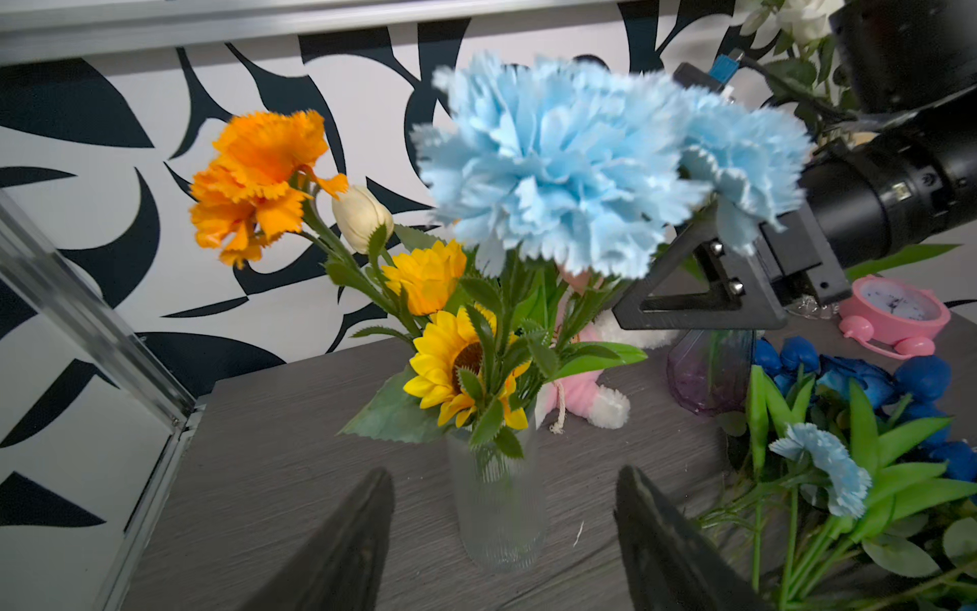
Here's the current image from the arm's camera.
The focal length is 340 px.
[request] Which way, rightward or leftward in the camera's view, must the plush bunny be slid to knock into the pale-blue ruffled fabric carnation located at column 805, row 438?
[a] leftward [b] rightward
[reply] b
[request] After a horizontal flip of this photo, the pale-blue ruffled fabric carnation would be on which side of the gripper: left or right?
[a] right [b] left
[reply] b
